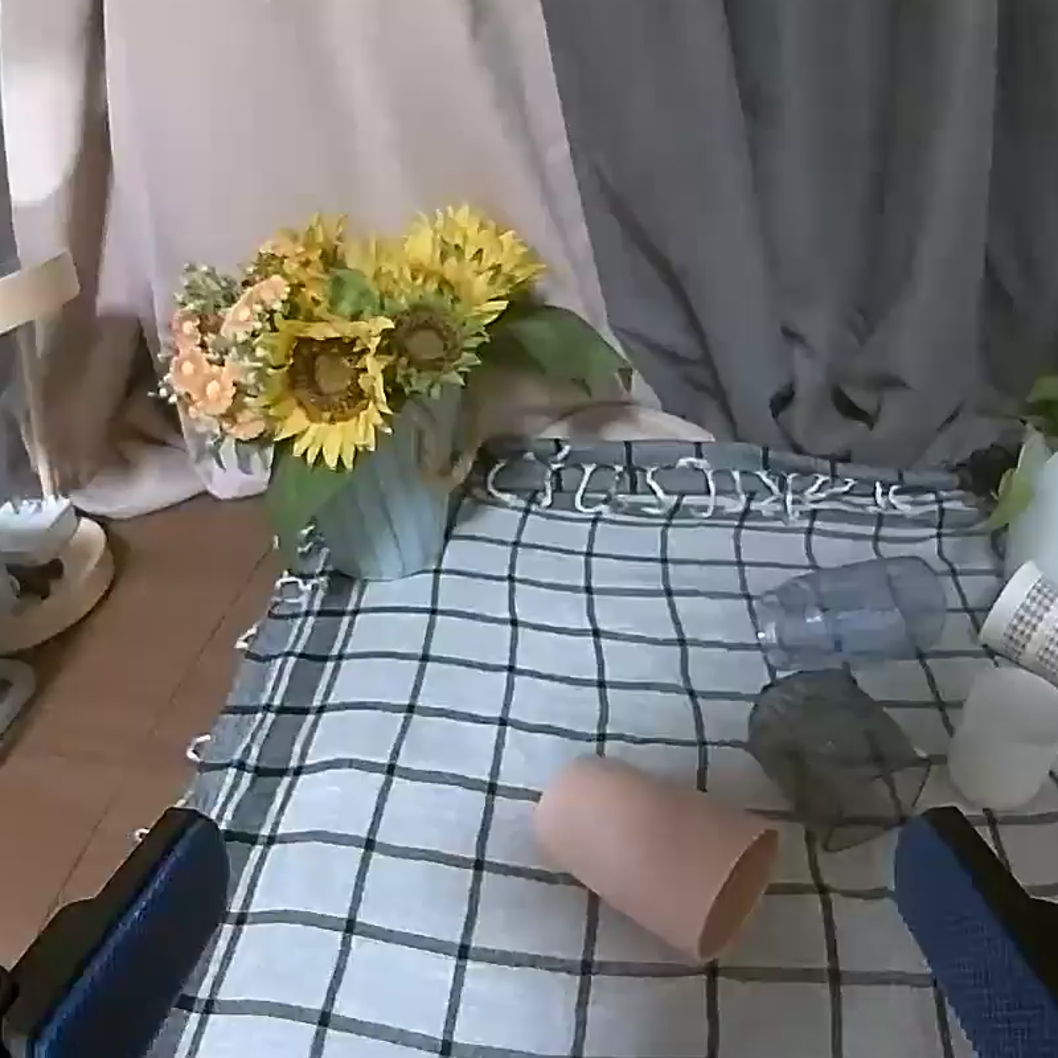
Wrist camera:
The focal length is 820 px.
Prompt: Passing an item from the spot of the white cup seen at [1015, 721] to the spot of the pink cup seen at [684, 864], which image direction does it move: left or right?
Response: left

Prompt: Which side of the white cup seen at [1015, 721] would I tap, left or right as seen in the image, to move it farther from the pink cup seen at [684, 864]?
Response: left

